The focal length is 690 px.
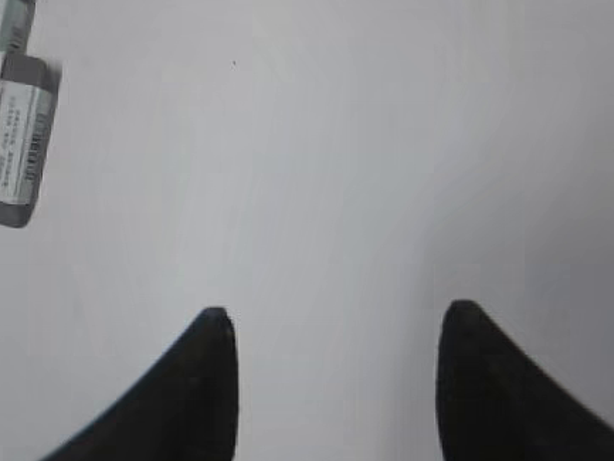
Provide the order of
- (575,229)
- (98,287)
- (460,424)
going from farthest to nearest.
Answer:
(98,287)
(575,229)
(460,424)

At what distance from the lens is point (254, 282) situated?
0.876 feet

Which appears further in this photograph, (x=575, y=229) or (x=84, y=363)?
(x=84, y=363)

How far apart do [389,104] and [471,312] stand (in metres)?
0.159

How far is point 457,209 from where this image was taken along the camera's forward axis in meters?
0.258

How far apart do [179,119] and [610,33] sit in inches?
6.49

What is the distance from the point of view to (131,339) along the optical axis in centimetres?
27.3

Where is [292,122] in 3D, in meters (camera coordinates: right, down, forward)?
(-0.005, -0.041, 0.265)

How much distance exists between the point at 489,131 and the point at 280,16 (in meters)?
0.091

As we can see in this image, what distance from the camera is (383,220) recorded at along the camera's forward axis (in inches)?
10.27

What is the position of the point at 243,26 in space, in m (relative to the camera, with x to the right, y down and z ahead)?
(-0.024, -0.078, 0.267)

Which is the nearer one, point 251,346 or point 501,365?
point 501,365

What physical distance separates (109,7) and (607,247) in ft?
0.686

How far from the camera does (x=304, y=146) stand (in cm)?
26.4

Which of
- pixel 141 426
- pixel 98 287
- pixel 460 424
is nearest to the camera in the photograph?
pixel 141 426

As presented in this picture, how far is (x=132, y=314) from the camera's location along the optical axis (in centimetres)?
27.3

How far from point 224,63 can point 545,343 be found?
0.526ft

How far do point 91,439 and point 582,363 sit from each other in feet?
0.703

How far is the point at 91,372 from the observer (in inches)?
10.86

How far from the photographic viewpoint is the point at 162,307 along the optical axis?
0.272m

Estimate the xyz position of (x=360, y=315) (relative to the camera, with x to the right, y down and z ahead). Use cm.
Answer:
(2.0, 3.2, 26.2)

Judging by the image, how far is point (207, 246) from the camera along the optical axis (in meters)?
0.269

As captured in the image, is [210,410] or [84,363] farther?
[84,363]
